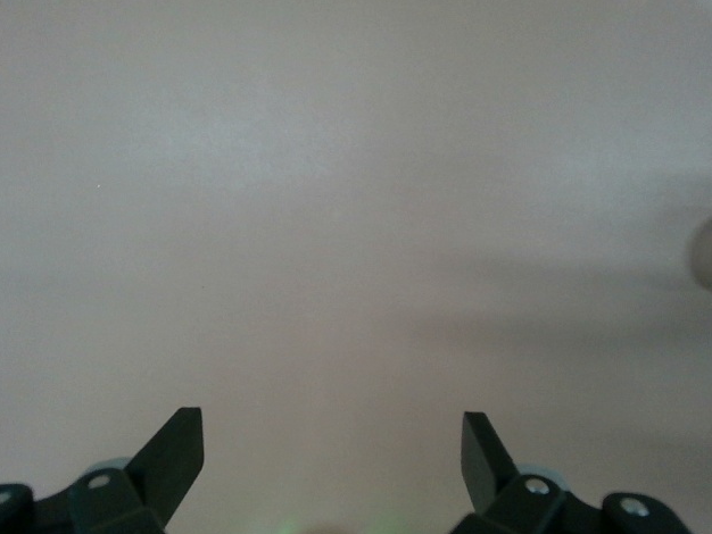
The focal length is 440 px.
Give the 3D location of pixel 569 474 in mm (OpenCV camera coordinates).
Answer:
(324, 316, 658)

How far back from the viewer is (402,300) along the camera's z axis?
63.4 centimetres

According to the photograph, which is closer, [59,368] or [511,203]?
[511,203]

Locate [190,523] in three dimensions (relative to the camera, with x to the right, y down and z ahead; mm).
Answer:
(-267, 415, 706)

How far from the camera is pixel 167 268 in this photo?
64.4cm

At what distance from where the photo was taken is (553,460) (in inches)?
25.84

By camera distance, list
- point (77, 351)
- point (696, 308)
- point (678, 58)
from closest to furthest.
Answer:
point (678, 58), point (696, 308), point (77, 351)

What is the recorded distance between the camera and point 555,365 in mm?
636

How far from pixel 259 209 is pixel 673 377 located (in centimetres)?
64.5

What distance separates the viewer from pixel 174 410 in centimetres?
67.7

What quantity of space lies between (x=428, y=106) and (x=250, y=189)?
0.27m

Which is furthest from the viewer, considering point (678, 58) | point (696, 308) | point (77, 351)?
point (77, 351)

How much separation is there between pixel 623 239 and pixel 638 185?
0.07m

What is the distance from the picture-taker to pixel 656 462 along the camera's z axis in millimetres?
648

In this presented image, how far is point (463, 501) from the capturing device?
674 millimetres

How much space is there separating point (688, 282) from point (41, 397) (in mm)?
978

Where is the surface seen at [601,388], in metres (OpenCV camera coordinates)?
(0.360, 0.178, 0.637)

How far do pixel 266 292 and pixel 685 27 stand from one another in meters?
0.66

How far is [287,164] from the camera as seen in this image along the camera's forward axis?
0.61 metres

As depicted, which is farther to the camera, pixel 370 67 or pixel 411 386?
pixel 411 386

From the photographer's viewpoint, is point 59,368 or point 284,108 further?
point 59,368

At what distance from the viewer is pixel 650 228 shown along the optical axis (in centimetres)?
60.2

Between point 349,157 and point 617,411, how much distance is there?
21.21 inches
